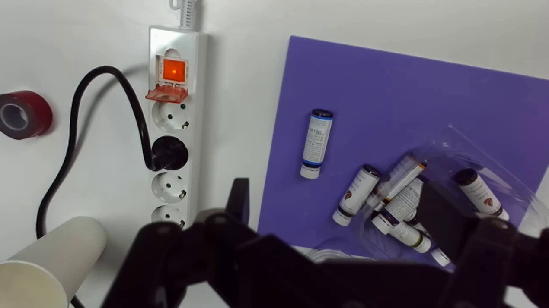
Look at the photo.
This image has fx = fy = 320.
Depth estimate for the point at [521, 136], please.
~36.3 centimeters.
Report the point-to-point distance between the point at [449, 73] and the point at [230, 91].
~23.9 centimeters.
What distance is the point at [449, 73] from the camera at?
~34.1 centimeters.
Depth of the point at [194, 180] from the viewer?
~36.7 centimeters.
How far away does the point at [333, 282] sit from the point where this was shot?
~7.6 centimeters.
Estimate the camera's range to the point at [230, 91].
~35.6 centimeters.
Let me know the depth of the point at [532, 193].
~38.6 centimeters.
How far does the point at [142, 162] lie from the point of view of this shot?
~38.9 centimeters.
